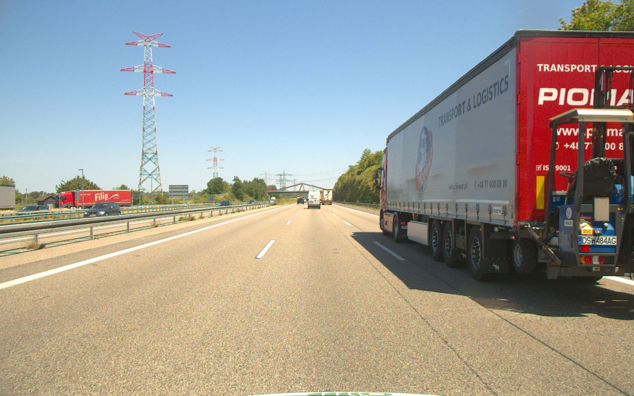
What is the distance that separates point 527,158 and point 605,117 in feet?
3.87

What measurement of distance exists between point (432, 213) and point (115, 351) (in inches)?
396

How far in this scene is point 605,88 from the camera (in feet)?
23.6

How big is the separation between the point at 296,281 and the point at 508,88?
500 centimetres

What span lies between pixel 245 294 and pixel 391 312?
8.14ft

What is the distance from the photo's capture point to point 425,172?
14.8 metres

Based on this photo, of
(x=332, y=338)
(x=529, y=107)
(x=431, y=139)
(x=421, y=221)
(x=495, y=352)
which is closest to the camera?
(x=495, y=352)

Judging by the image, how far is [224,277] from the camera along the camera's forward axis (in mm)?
10255

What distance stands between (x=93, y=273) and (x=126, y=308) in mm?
3843

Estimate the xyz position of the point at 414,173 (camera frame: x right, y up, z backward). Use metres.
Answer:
(2.84, 0.61, -16.34)

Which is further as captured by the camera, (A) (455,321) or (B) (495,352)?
(A) (455,321)

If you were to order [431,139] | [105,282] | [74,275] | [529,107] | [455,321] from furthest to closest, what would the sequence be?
[431,139], [74,275], [105,282], [529,107], [455,321]

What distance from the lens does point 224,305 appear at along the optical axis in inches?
301

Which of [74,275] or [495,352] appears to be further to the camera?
[74,275]

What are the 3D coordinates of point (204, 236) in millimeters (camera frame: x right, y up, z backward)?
(-4696, -1584, -21265)

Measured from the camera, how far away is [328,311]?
292 inches

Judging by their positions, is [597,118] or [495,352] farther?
[597,118]

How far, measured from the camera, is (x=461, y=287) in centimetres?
951

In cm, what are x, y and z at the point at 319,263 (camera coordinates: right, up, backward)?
(-7, -158, -1287)

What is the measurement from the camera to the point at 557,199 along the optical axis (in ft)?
23.5

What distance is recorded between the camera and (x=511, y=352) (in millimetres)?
5440

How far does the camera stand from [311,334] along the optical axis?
6.10 meters

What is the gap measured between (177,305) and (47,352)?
2.41 meters
